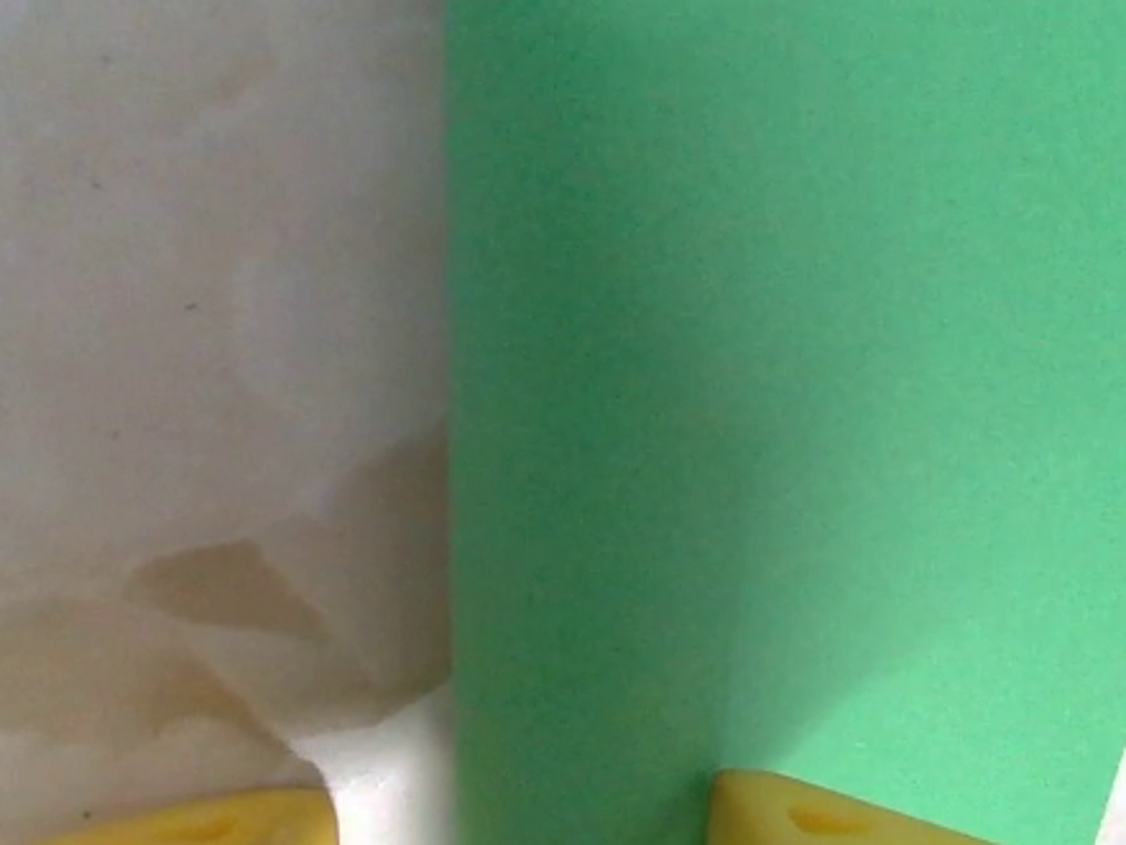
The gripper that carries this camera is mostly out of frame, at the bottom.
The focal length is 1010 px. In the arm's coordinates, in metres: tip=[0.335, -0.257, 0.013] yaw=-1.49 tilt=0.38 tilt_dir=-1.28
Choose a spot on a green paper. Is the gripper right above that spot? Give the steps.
Green paper: pixel (879, 154)
Going straight down, the gripper lands at: (510, 816)
Offset right in the picture ≈ 0.031 m
Offset up in the picture ≈ 0.059 m
Picture right, in the arm's axes = (cos(yaw), sin(yaw)) = (cos(-1.49), sin(-1.49)) = (0.081, -0.997)
Picture up, in the arm's axes = (-sin(yaw), cos(yaw)) = (0.997, 0.081)
Move = offset right × picture right + offset up × picture up = 0.031 × (0.081, -0.997) + 0.059 × (0.997, 0.081) = (0.061, -0.026) m
Goal = tip + move = (0.335, -0.257) + (0.061, -0.026) = (0.396, -0.283) m
Distance to move = √(0.061² + (-0.026)²) = 0.066 m
Lined up (within 0.02 m)? 0.066 ≥ 0.02, so no
